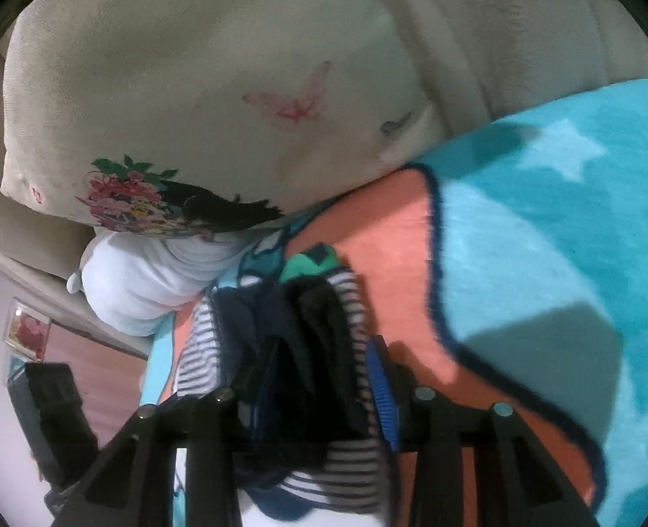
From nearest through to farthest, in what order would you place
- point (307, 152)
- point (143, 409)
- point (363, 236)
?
point (143, 409), point (307, 152), point (363, 236)

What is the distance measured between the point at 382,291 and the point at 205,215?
0.127m

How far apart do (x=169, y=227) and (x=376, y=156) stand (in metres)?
0.160

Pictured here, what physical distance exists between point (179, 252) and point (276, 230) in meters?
0.120

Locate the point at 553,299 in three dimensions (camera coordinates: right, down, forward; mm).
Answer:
(101, 14, 84)

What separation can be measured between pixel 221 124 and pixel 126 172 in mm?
63

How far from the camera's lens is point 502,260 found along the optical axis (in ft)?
0.354

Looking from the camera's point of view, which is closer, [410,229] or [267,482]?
[267,482]

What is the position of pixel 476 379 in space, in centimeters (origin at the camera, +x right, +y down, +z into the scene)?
(6.8, 5.1, 9.7)

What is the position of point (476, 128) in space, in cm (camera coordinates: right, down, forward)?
(11.2, -10.1, 15.6)

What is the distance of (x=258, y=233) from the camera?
25.9 centimetres

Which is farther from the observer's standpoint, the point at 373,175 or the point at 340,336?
the point at 373,175

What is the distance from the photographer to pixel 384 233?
0.164 m

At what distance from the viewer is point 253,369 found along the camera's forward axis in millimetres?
92

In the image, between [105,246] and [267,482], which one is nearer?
[267,482]

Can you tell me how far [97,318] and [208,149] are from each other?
579 mm

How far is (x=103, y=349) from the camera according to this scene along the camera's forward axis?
1.237 metres

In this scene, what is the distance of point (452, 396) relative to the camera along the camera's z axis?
10.1 centimetres

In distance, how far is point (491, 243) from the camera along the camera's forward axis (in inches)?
4.52

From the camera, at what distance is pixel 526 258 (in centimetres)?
9.9

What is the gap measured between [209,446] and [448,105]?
223 mm

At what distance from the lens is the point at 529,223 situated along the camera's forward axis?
4.05 inches

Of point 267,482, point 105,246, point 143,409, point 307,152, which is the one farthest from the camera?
point 105,246
